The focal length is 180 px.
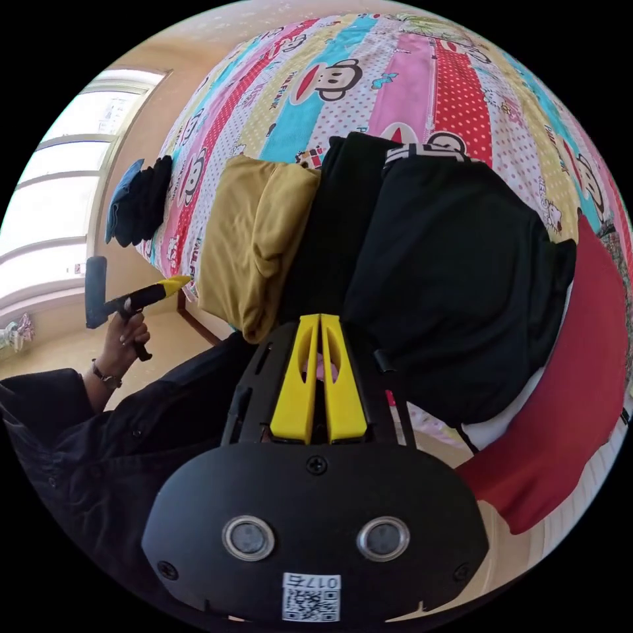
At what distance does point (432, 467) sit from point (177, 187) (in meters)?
0.792

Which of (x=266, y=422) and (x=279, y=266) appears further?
(x=279, y=266)

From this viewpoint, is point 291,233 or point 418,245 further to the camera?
point 291,233

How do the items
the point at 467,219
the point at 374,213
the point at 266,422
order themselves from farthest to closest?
the point at 374,213 → the point at 467,219 → the point at 266,422

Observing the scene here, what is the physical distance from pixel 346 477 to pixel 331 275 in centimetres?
19.7

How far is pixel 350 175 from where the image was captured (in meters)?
0.172

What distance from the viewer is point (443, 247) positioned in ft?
0.441

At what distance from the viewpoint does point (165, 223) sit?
451 mm

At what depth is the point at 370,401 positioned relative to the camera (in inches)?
2.69

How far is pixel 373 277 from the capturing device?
175 mm

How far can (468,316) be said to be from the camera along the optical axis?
0.131 meters

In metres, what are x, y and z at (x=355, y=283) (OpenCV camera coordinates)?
(0.040, -0.043, 0.191)

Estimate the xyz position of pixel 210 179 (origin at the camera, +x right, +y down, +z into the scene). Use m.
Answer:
(-0.264, -0.352, 0.323)

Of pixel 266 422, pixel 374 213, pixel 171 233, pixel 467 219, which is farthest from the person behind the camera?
pixel 171 233

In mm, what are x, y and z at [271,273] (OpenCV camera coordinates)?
(-57, -62, 218)

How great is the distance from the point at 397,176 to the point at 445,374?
0.201 meters

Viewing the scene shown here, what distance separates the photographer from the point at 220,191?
0.280 m

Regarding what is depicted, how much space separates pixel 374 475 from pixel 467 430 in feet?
0.629

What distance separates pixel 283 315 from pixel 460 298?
213 mm

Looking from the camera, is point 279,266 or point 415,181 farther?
point 279,266

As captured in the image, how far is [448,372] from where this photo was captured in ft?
0.481

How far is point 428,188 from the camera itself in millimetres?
128

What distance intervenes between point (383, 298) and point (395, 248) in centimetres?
4.9
